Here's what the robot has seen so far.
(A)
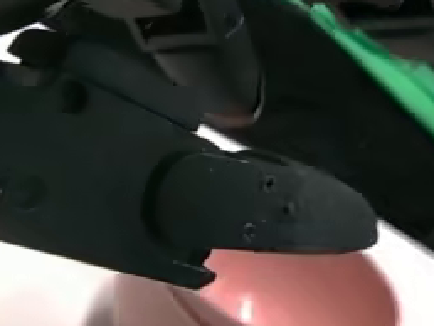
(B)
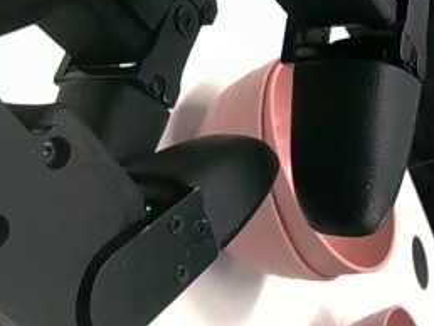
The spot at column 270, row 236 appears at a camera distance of 0.312 meters.
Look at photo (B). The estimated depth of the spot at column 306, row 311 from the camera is 0.460 meters.
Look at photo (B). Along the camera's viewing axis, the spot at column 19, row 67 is 0.267 meters out.
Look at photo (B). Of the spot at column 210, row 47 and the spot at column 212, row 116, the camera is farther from the spot at column 210, row 47.
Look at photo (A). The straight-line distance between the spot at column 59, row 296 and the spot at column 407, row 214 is 0.845 meters.
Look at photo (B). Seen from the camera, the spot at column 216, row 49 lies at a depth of 0.412 meters.
